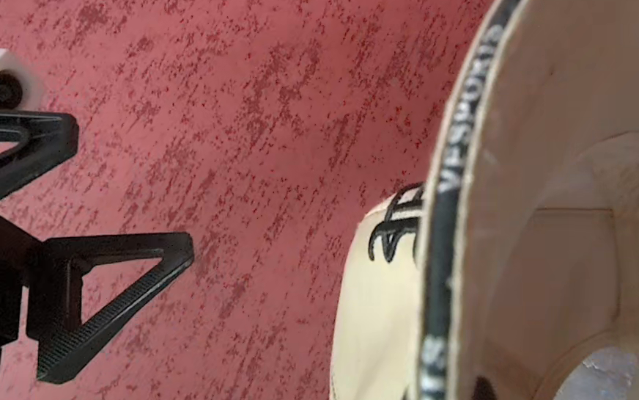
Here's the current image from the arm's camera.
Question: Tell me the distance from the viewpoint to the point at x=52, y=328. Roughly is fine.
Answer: Around 282 millimeters.

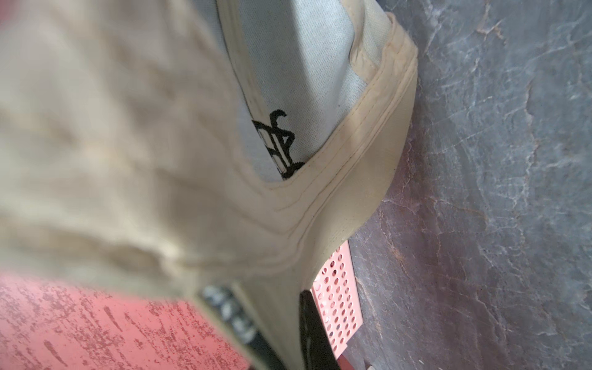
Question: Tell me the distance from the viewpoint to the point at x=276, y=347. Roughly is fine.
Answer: Around 60 millimeters.

